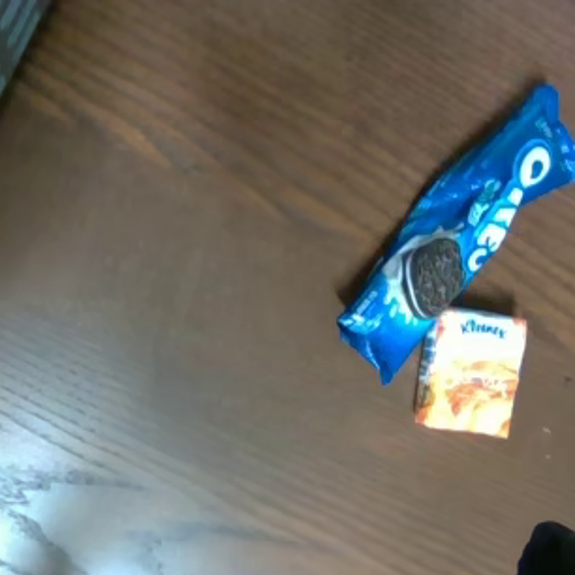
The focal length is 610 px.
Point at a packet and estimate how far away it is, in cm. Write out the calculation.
Pixel: (525, 162)
Opposite edges: (351, 345), (561, 125)
Span in pixels = √((561 - 351)² + (345 - 125)²) = 304 px
Physical span ≈ 17.8 cm
Distance from the camera = focal length · physical span / span in pixels = 610 · 17.8 / 304 = 35.7 cm
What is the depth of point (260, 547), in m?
0.385
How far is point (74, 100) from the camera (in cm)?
34.7
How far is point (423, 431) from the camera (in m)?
0.391
